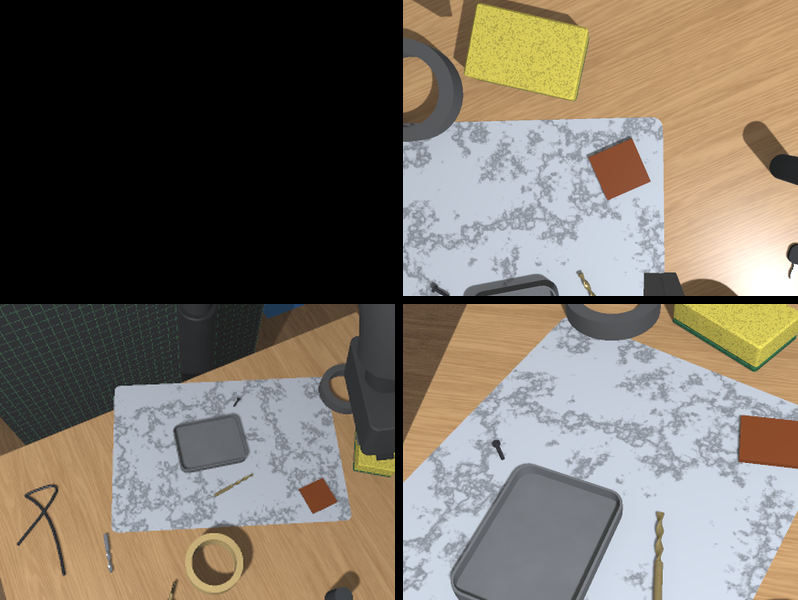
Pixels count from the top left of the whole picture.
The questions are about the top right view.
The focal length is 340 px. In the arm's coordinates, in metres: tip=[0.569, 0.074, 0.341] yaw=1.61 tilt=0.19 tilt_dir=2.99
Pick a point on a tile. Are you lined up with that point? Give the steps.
Tile: pixel (619, 169)
Where the gripper would land: (622, 176)
Error right in the picture ~ -0.004 m
Error up in the picture ~ 0.008 m
Picture right, in the arm's axes = (cos(yaw), sin(yaw)) = (cos(1.61), sin(1.61)) = (-0.039, 0.999)
Picture up, in the arm's axes = (-sin(yaw), cos(yaw)) = (-0.999, -0.039)
Move = error right * picture right + error up * picture up = -0.004 * (-0.039, 0.999) + 0.008 * (-0.999, -0.039) = (-0.008, -0.004) m
Goal = tip + move = (0.569, 0.074) + (-0.008, -0.004) = (0.561, 0.070) m
Distance to move = sqrt((-0.008)**2 + (-0.004)**2) = 0.009 m
Lined up (within 0.02 m)? 0.009 < 0.02, so yes
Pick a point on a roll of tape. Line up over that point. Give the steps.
Roll of tape: pixel (446, 87)
Where the gripper would land: (622, 176)
Error right in the picture ~ -0.181 m
Error up in the picture ~ 0.097 m
Picture right, in the arm's axes = (cos(yaw), sin(yaw)) = (cos(1.61), sin(1.61)) = (-0.039, 0.999)
Picture up, in the arm's axes = (-sin(yaw), cos(yaw)) = (-0.999, -0.039)
Move = error right * picture right + error up * picture up = -0.181 * (-0.039, 0.999) + 0.097 * (-0.999, -0.039) = (-0.090, -0.185) m
Goal = tip + move = (0.569, 0.074) + (-0.090, -0.185) = (0.479, -0.111) m
Distance to move = sqrt((-0.090)**2 + (-0.185)**2) = 0.206 m
Lined up before the move (within 0.02 m)? 0.206 >= 0.02, so no
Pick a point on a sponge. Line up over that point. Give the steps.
Sponge: pixel (526, 51)
Where the gripper would land: (622, 176)
Error right in the picture ~ -0.096 m
Error up in the picture ~ 0.130 m
Picture right, in the arm's axes = (cos(yaw), sin(yaw)) = (cos(1.61), sin(1.61)) = (-0.039, 0.999)
Picture up, in the arm's axes = (-sin(yaw), cos(yaw)) = (-0.999, -0.039)
Move = error right * picture right + error up * picture up = -0.096 * (-0.039, 0.999) + 0.130 * (-0.999, -0.039) = (-0.126, -0.101) m
Goal = tip + move = (0.569, 0.074) + (-0.126, -0.101) = (0.443, -0.027) m
Distance to move = sqrt((-0.126)**2 + (-0.101)**2) = 0.161 m
Lined up before the move (within 0.02 m)? 0.161 >= 0.02, so no
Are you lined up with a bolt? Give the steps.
Bolt: pixel (439, 291)
Where the gripper would land: (622, 176)
Error right in the picture ~ -0.209 m
Error up in the picture ~ -0.131 m
Picture right, in the arm's axes = (cos(yaw), sin(yaw)) = (cos(1.61), sin(1.61)) = (-0.039, 0.999)
Picture up, in the arm's axes = (-sin(yaw), cos(yaw)) = (-0.999, -0.039)
Move = error right * picture right + error up * picture up = -0.209 * (-0.039, 0.999) + (-0.131) * (-0.999, -0.039) = (0.139, -0.204) m
Goal = tip + move = (0.569, 0.074) + (0.139, -0.204) = (0.708, -0.130) m
Distance to move = sqrt(0.139**2 + (-0.204)**2) = 0.247 m
Lined up (within 0.02 m)? 0.247 >= 0.02, so no
